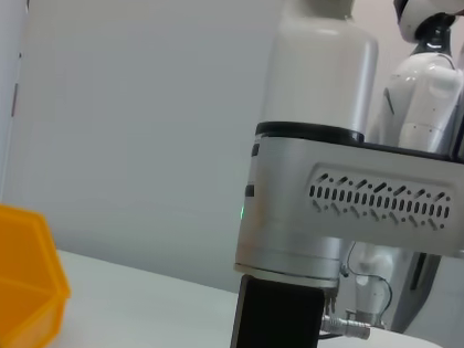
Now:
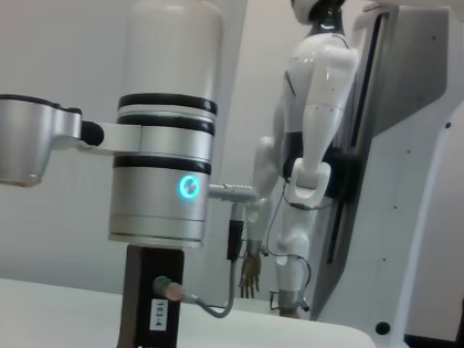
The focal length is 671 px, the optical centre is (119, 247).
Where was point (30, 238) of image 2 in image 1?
[112, 220]
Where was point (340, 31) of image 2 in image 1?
[447, 51]
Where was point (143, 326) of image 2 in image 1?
moved
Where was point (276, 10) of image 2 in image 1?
[381, 27]
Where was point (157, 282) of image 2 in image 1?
moved
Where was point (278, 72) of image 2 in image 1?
[377, 90]
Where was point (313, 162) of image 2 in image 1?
hidden
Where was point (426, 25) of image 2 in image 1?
out of view
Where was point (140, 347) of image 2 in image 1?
moved
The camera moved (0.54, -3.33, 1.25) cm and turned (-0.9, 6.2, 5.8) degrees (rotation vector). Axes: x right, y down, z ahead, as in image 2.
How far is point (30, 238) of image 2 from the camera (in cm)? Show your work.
Match in image 1: (112, 220)
Lens distortion: small
Without the rotation = (112, 220) rotated by (0.9, -6.2, -5.8) degrees = (36, 214)
Parallax in y = 214 − 238 = -24 px
Pixels from centre = 214 − 247 = -33 px
Depth = (focal length × move down − pixels from centre × move ahead) / parallax = (671 × (-3.33) − (-33) × 1.25) / (-24) = (-2234.43 − (-41.25)) / (-24) = -2193.18 / (-24) = 91.4 cm
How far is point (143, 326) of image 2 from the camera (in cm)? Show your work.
Match in image 1: it moved, so can't triangulate
Depth by eye ≈ 32.7 cm
